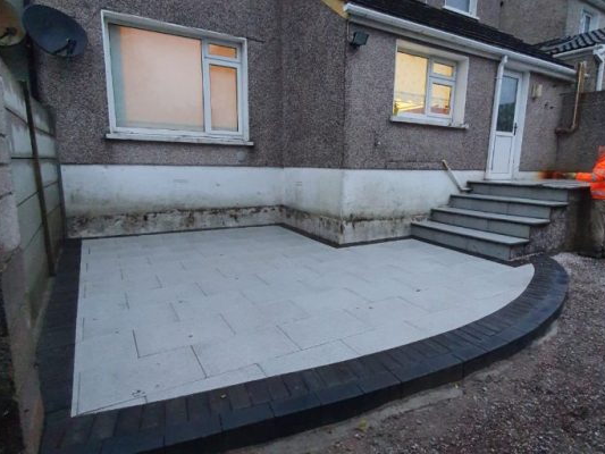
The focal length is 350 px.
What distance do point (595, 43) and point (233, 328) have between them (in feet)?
38.7

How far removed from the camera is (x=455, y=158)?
638 centimetres

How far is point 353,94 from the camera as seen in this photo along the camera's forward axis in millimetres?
5098

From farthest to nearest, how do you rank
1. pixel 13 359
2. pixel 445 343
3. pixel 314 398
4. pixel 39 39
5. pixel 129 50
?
1. pixel 129 50
2. pixel 39 39
3. pixel 445 343
4. pixel 314 398
5. pixel 13 359

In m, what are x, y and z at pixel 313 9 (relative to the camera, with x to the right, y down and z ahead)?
(0.19, -3.47, 5.53)

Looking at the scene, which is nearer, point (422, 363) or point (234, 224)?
point (422, 363)

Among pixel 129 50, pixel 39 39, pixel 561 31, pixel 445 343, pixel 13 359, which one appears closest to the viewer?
pixel 13 359

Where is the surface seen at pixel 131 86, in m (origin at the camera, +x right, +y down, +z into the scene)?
(-2.75, -2.26, 5.71)

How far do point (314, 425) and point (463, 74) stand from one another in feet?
21.3

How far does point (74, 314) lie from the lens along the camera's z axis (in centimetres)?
296

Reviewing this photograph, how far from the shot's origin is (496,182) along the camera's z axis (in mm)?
6277

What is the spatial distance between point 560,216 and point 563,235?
1.18ft

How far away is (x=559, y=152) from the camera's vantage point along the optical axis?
7.99 m

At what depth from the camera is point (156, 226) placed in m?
6.02

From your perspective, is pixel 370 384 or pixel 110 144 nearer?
pixel 370 384

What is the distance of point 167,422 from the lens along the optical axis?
5.77ft

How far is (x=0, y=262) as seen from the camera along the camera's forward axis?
1.33 metres

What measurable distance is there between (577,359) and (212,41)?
6.66 metres

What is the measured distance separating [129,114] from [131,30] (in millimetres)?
1286

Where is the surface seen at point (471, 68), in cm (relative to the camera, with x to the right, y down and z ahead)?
(310, -289, 621)

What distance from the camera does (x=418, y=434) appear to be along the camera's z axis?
186cm

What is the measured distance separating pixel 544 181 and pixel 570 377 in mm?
6375
